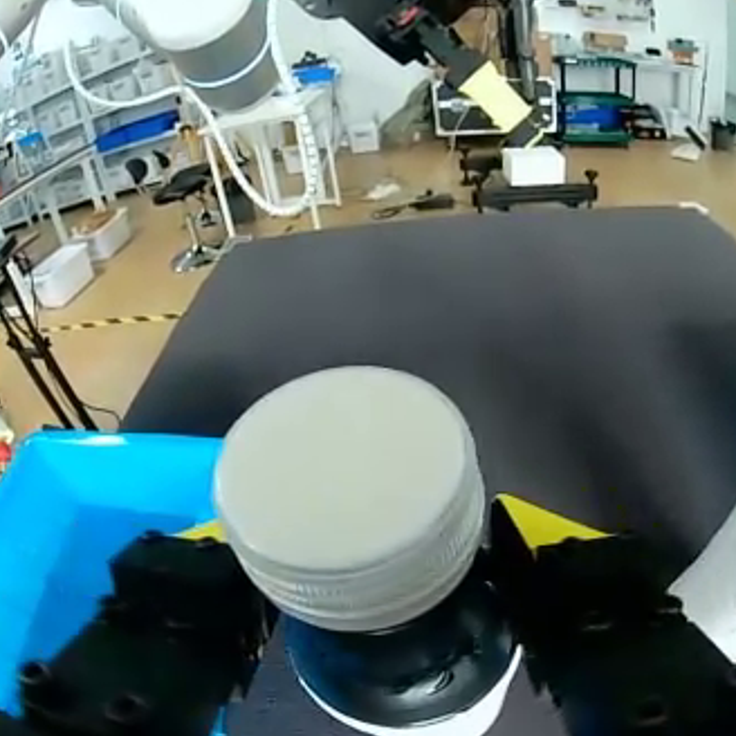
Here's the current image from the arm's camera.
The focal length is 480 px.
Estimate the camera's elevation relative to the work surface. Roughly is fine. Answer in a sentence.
The lens's height over the work surface is 10in.

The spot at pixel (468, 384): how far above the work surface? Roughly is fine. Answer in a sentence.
Relative to the work surface, the height of the spot at pixel (468, 384) is 0in.

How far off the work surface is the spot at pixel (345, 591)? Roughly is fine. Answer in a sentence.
Relative to the work surface, the height of the spot at pixel (345, 591) is 7in.

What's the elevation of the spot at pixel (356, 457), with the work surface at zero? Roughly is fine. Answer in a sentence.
The spot at pixel (356, 457) is 8in above the work surface.

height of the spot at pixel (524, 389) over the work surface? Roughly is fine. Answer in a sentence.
The spot at pixel (524, 389) is 0in above the work surface.

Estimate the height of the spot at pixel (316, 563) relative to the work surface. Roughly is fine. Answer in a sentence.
Relative to the work surface, the height of the spot at pixel (316, 563) is 7in.

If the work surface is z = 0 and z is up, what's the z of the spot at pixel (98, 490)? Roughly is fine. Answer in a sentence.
The spot at pixel (98, 490) is 1in above the work surface.

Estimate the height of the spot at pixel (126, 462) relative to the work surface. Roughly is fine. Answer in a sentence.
Measured up from the work surface, the spot at pixel (126, 462) is at 2in.

